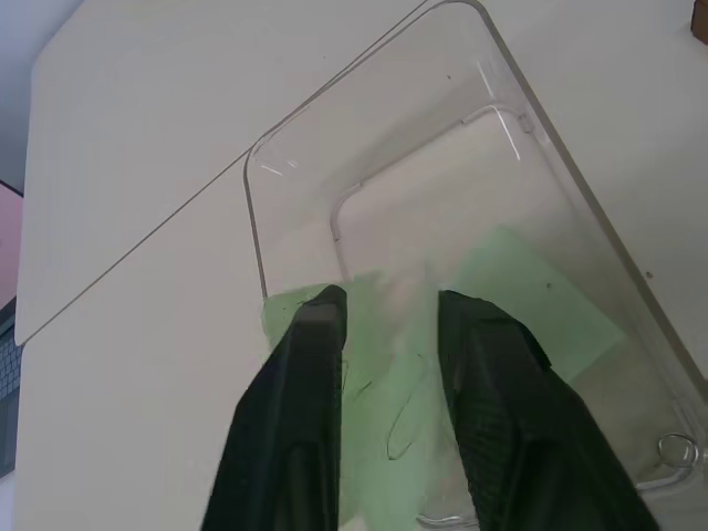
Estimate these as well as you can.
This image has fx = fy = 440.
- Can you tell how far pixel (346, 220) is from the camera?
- I'd estimate 210 mm.
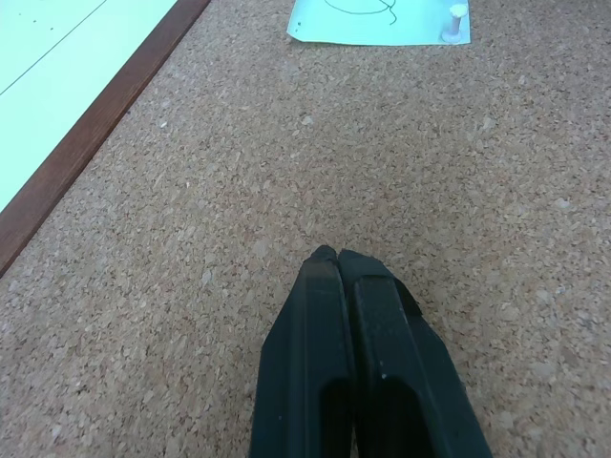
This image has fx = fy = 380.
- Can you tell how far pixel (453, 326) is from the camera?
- I'd estimate 92 mm.
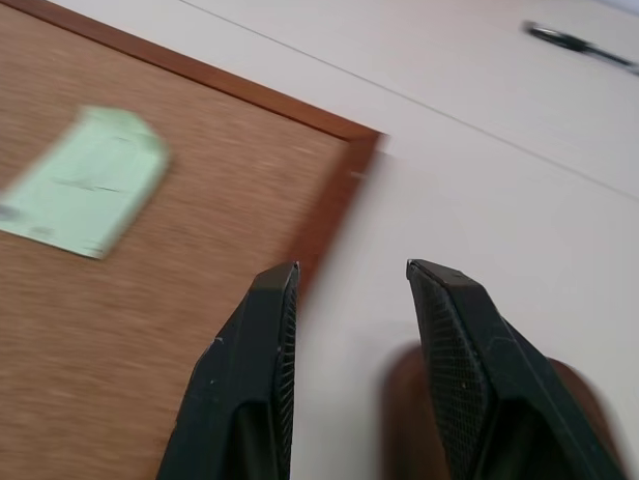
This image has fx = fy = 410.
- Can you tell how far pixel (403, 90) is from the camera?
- I'd estimate 287 mm.
